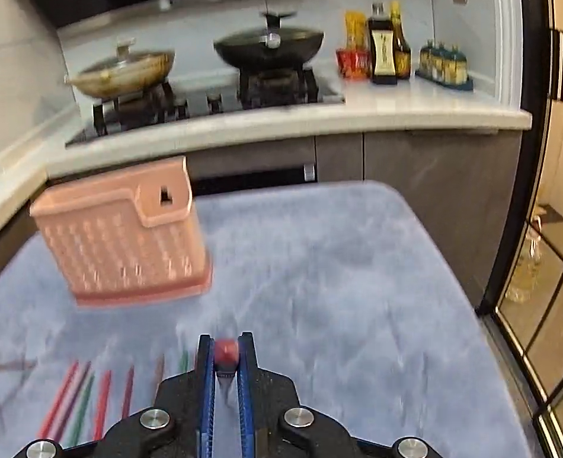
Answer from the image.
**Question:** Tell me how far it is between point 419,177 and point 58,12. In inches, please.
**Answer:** 50.3 inches or so.

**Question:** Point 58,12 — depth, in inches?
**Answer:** Depth: 37.3 inches.

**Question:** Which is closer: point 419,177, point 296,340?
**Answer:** Point 296,340 is closer to the camera.

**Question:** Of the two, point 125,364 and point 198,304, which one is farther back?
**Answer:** Farther: point 198,304

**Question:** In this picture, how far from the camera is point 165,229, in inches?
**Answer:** Around 14.7 inches.

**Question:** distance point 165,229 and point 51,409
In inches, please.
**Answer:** 9.0 inches

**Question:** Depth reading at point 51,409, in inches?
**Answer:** Looks like 11.1 inches.

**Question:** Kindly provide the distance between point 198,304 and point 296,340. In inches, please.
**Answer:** Roughly 4.9 inches.

